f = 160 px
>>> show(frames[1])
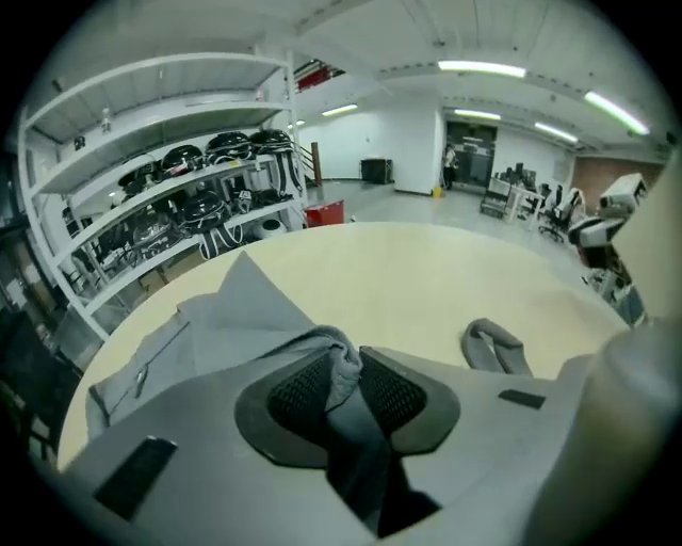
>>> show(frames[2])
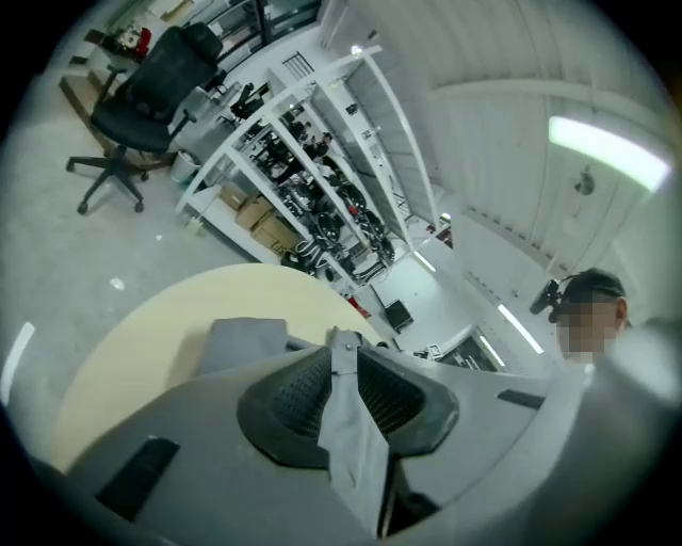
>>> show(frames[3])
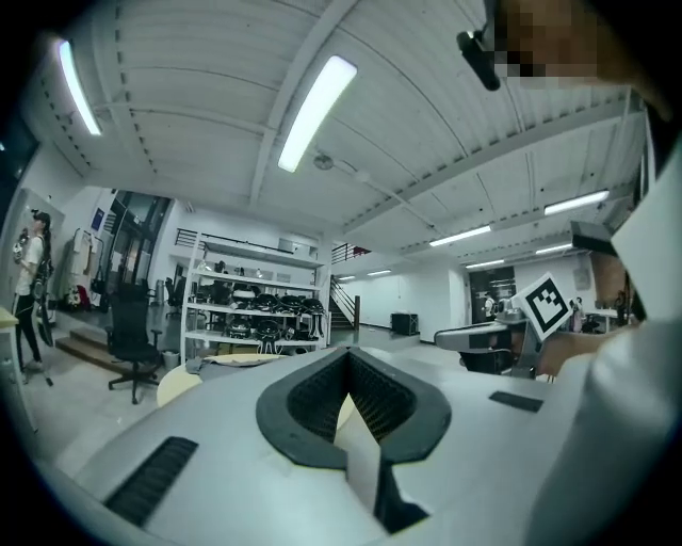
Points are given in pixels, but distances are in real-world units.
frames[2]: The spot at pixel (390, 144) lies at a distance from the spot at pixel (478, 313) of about 4.9 metres.
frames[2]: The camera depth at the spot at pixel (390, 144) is 1.4 metres.
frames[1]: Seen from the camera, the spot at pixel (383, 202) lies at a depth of 3.3 metres.
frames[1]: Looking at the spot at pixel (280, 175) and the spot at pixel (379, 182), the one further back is the spot at pixel (379, 182).
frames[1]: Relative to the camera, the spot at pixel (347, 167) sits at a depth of 4.5 metres.
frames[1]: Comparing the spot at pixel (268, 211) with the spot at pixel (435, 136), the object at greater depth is the spot at pixel (435, 136).
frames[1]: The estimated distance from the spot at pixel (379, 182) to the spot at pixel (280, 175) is 3.6 metres.
